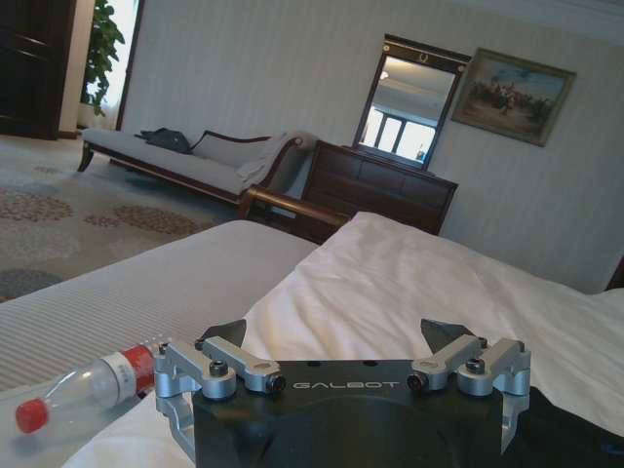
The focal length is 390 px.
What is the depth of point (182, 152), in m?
3.409
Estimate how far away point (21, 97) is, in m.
3.622
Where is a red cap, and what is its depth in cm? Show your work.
Position in the image: (31, 413)
Edges: (25, 401), (38, 428)
Apparent size = sqrt((38 - 25)**2 + (428 - 401)**2) = 30 px
Actual size ~ 3.1 cm
Distance = focal length * actual size / apparent size = 390 * 3.1 / 30 = 40.3 cm
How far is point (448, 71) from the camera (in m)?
3.112
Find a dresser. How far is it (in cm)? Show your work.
Position in the image: (349, 180)
Edges: (310, 170), (447, 211)
Apparent size = sqrt((447 - 310)**2 + (211 - 170)**2) = 143 px
Actual size ~ 110.5 cm
Distance = focal length * actual size / apparent size = 390 * 110.5 / 143 = 301.4 cm
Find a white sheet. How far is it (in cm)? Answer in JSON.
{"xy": [354, 301], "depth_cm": 61.0}
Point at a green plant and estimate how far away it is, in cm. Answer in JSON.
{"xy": [104, 33], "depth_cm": 434.5}
